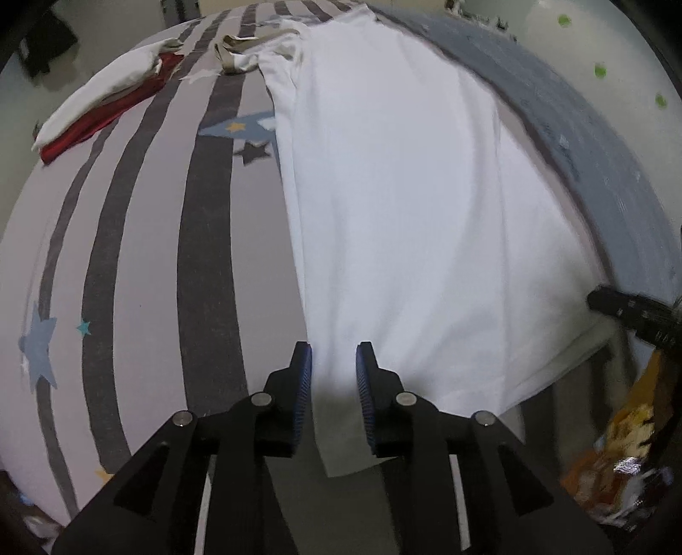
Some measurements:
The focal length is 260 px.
<question>I want to know how far the white garment at (x=406, y=204) is from the striped bedcover at (x=140, y=256).</question>
<answer>About 0.189 m, straight-line.</answer>
<question>I want to know how far the spot at (x=259, y=351) is from the spot at (x=157, y=435).</question>
<answer>About 0.082 m, straight-line.</answer>
<question>I want to know how far the spot at (x=386, y=131) is from the spot at (x=353, y=498).</question>
<answer>About 0.253 m, straight-line.</answer>
<question>I want to know how far the spot at (x=203, y=110) is from the spot at (x=345, y=352).</question>
<answer>About 0.277 m, straight-line.</answer>
<question>Range to the spot at (x=286, y=226)?</question>
<answer>Looks like 0.163 m.</answer>
<question>From where this photo was taken, how far away is the striped bedcover at (x=140, y=256)?</question>
<answer>0.151 m, roughly.</answer>
<question>Does the white garment at (x=406, y=204) or the spot at (x=345, y=352) sit farther from the camera?</question>
<answer>The farther one is the white garment at (x=406, y=204).</answer>
<question>Find the distance between the spot at (x=386, y=131) and the camera.</question>
<answer>0.184 m or so.</answer>
